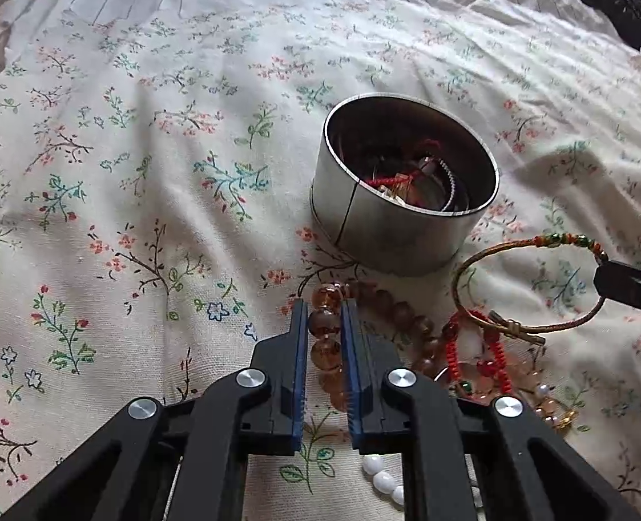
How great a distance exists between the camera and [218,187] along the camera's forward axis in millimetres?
193

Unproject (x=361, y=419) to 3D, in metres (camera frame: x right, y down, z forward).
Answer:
(0.009, 0.036, 0.074)

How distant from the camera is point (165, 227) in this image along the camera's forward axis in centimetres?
17.7

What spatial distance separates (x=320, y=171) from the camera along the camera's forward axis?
178mm

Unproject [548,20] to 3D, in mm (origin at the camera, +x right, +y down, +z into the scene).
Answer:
(461, -458, 464)

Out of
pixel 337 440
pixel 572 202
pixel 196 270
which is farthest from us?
pixel 572 202

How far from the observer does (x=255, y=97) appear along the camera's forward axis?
24.4 cm

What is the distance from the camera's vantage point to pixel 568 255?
0.191 metres

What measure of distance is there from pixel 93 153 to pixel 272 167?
138 mm

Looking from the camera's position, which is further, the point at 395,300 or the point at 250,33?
the point at 250,33

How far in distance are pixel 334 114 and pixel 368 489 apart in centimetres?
18.1

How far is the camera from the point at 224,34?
32.9cm

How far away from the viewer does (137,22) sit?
359mm

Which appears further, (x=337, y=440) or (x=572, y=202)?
(x=572, y=202)

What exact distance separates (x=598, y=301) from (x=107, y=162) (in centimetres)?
35.3

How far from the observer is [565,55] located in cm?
39.3

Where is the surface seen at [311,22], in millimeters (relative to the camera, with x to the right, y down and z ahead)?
(-11, -294, 366)

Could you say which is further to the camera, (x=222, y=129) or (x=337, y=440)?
(x=222, y=129)

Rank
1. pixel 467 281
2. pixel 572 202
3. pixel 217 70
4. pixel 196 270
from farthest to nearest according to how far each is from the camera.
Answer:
pixel 217 70, pixel 572 202, pixel 467 281, pixel 196 270

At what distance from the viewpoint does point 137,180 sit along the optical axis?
20.7cm

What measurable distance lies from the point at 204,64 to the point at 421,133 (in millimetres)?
221

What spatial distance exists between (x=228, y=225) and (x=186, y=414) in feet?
0.397

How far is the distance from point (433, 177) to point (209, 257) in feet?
0.448
